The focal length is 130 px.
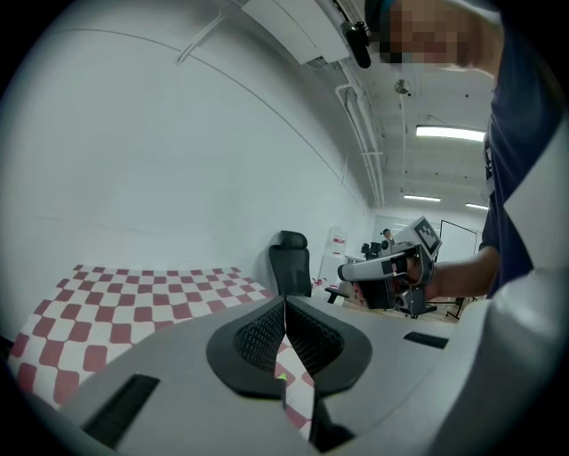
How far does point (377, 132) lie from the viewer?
4.977 ft

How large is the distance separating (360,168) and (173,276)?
3.368 m

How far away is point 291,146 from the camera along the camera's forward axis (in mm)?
1087

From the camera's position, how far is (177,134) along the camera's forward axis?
0.510 m

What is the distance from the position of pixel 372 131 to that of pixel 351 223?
1.693 metres

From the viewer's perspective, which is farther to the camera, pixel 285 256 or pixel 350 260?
pixel 350 260

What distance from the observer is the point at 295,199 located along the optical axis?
1.241 meters

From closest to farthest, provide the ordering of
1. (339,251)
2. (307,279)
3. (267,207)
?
1. (267,207)
2. (307,279)
3. (339,251)

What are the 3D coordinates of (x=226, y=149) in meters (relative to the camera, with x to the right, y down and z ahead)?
(-0.356, -0.492, 0.725)

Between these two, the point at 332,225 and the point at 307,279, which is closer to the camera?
the point at 307,279

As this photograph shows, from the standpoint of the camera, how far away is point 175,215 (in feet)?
1.973

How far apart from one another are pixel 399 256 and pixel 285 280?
103.5 cm

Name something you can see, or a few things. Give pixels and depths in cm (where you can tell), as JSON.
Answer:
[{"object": "black office chair", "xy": [289, 261], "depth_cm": 117.1}, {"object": "bench", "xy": [132, 298]}, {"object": "white wall", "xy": [177, 160], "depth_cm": 55.0}]

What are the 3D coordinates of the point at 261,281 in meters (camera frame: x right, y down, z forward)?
(-0.190, 0.466, 1.114)

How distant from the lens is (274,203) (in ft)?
3.509

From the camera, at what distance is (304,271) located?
4.199 feet

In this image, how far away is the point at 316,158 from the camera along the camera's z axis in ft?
4.479

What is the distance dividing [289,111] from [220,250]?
4.281ft
